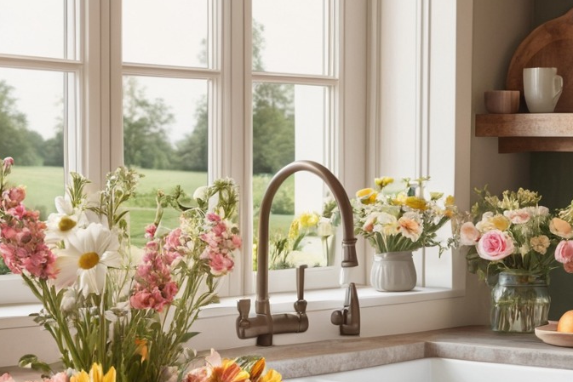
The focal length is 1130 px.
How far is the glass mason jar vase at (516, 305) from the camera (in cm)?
288.3
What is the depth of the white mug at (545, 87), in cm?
314.1
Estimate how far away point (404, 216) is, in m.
2.885
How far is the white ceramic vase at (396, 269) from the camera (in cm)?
296.3
